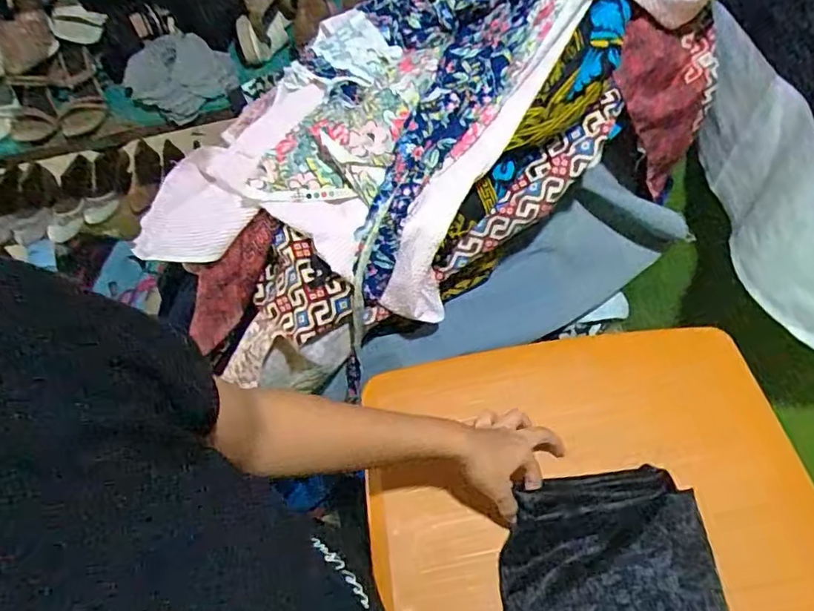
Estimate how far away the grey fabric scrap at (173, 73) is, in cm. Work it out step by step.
Endpoints: (133, 100), (207, 43)
Real span ≈ 18.8 cm
Apparent span = √((207 - 133)² + (100 - 43)²) = 93 px
Focal length ≈ 560 px
Depth = focal length × real span / apparent span = 560 × 18.8 / 93 = 113.2 cm
